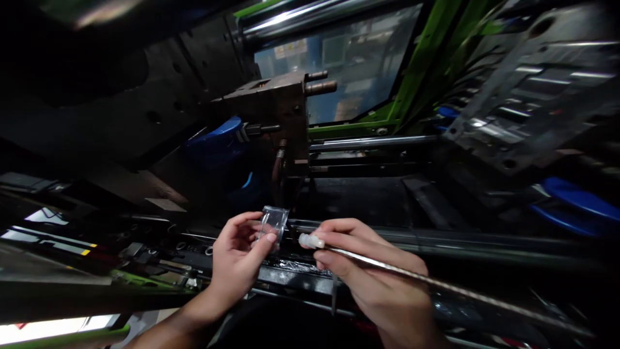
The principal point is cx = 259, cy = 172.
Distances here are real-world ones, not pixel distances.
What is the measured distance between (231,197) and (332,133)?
3.393 ft

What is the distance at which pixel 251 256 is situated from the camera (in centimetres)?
19.5

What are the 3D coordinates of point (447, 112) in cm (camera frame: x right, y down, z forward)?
(64.8, -27.5, 52.6)

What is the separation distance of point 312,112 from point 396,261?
2.49 meters

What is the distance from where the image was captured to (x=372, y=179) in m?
0.94

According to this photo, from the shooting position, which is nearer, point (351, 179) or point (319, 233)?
point (319, 233)

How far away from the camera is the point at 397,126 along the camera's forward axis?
933 mm

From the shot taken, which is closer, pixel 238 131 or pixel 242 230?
pixel 242 230

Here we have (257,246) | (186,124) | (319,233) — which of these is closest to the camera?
(319,233)

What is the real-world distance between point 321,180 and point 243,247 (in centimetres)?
91.0

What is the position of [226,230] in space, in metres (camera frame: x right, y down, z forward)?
(-0.046, 0.106, 0.213)

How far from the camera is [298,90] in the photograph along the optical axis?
0.29m

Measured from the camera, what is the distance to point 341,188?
39.47 inches

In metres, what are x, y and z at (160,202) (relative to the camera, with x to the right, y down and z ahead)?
(-0.202, 0.079, 0.311)

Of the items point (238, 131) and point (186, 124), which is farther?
point (238, 131)

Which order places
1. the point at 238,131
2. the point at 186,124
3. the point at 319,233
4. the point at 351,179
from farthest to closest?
the point at 351,179, the point at 238,131, the point at 186,124, the point at 319,233

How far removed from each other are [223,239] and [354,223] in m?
0.17

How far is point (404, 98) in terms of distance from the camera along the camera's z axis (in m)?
0.81

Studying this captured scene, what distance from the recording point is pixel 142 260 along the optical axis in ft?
1.87

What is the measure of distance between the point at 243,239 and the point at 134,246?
2.124 ft

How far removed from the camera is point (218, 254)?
203mm

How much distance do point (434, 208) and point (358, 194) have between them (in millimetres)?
320

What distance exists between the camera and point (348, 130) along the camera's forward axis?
1057mm
